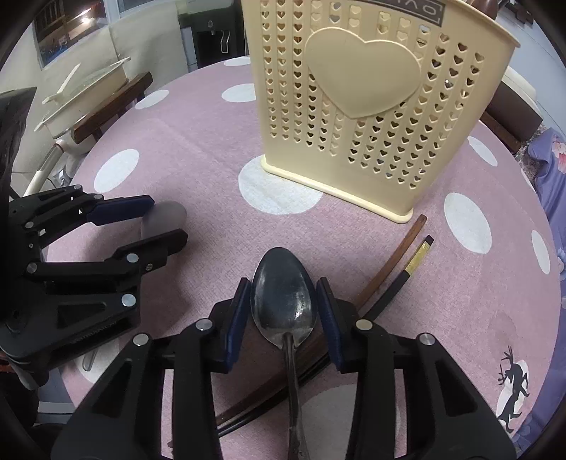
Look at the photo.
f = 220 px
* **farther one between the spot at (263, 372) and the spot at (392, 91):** the spot at (263, 372)
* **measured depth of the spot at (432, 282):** 12.7 centimeters
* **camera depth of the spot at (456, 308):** 11.5 centimeters
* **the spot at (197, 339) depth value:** 6.6 centimeters
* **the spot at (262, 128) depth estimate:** 14.5 centimeters
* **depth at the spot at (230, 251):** 14.1 centimeters
